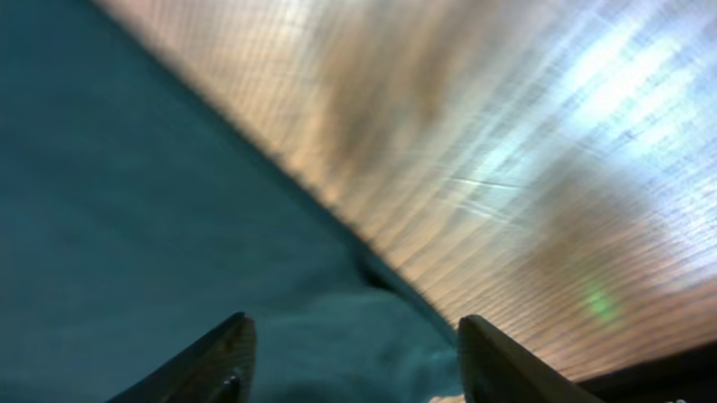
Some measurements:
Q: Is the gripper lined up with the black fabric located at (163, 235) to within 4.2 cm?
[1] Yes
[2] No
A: [2]
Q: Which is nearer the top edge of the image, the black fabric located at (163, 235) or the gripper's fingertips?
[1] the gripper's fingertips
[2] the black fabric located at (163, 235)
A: [2]
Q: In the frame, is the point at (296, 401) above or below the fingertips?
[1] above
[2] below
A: [2]
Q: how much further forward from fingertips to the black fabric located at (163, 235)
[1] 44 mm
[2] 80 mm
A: [2]
